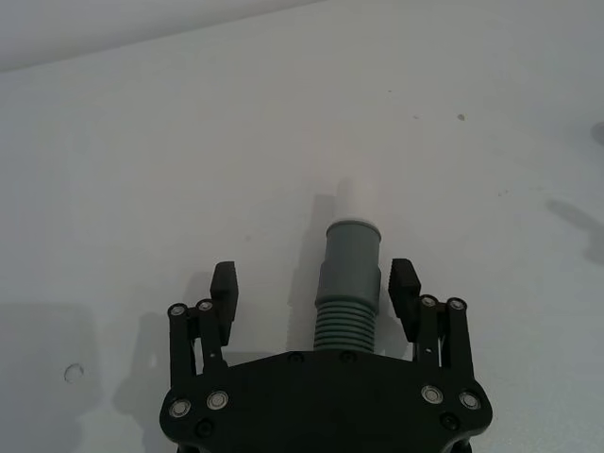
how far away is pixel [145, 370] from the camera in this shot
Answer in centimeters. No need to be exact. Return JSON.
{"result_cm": 17}
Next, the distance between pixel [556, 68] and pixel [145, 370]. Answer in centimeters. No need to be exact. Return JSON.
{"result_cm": 36}
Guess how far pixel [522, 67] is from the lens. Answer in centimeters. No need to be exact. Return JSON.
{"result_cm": 29}
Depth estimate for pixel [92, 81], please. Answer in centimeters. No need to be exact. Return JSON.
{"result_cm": 28}
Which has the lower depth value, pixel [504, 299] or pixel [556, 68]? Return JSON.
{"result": "pixel [504, 299]"}
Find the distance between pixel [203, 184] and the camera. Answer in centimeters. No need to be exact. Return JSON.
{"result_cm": 22}
